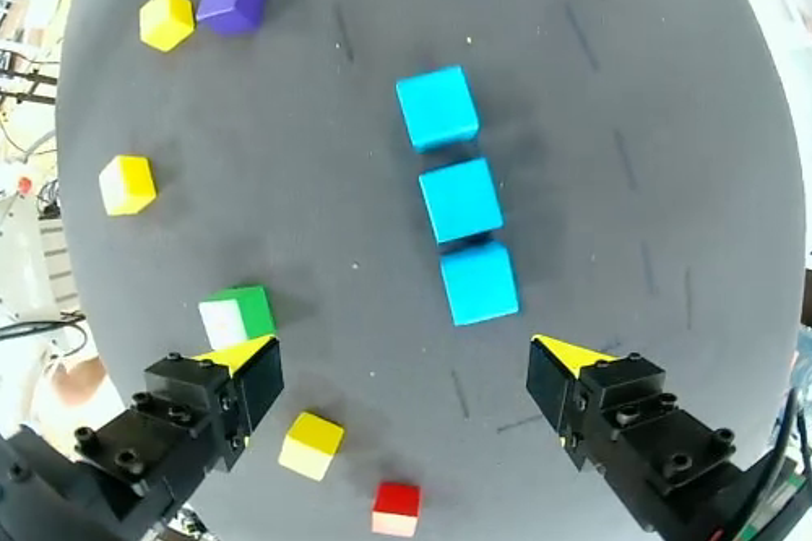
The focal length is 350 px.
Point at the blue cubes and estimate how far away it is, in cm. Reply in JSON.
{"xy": [458, 199], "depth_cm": 14.5}
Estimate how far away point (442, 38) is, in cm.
16.7
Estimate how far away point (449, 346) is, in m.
0.180
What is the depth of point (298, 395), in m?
0.191
